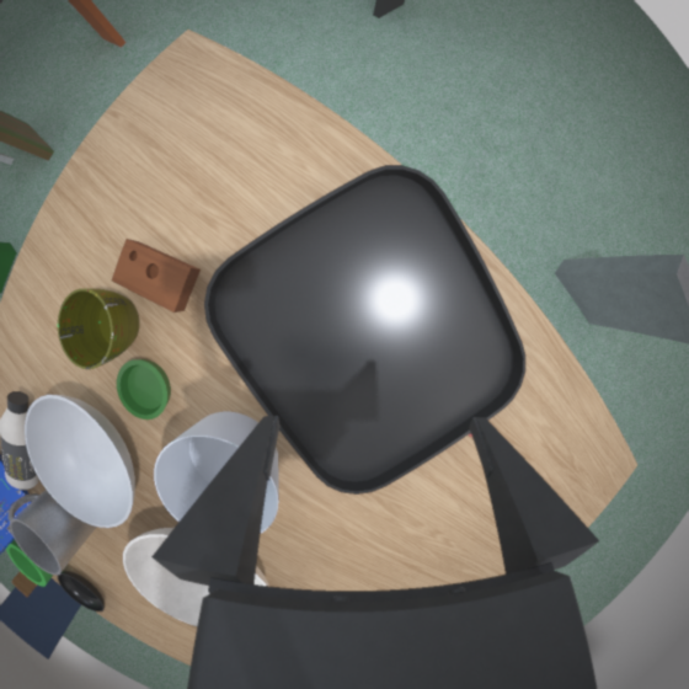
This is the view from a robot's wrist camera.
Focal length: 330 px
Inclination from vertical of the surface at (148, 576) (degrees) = 31°
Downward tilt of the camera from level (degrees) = 79°
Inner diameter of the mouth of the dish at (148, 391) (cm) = 4.8 centimetres
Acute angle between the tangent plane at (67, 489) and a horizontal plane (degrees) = 62°
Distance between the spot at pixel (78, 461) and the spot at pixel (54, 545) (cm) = 10.6 centimetres
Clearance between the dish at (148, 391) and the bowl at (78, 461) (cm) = 2.2 centimetres
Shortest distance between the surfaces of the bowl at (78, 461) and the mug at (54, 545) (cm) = 0.5 centimetres
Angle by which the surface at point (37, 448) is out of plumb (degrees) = 22°
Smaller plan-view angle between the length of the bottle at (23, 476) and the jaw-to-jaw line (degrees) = 68°
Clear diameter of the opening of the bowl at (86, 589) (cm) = 9.0 centimetres
